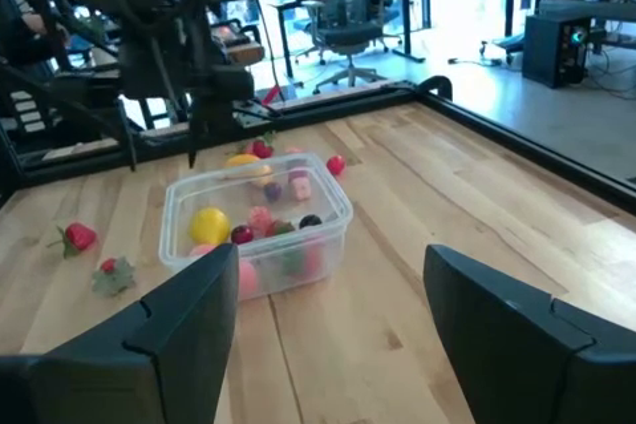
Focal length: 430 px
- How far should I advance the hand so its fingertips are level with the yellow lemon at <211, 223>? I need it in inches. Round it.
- 12 in.
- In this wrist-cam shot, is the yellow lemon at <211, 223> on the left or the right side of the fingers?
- Left.
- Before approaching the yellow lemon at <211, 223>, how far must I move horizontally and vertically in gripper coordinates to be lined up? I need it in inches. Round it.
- Left: 4 in, down: 5 in.
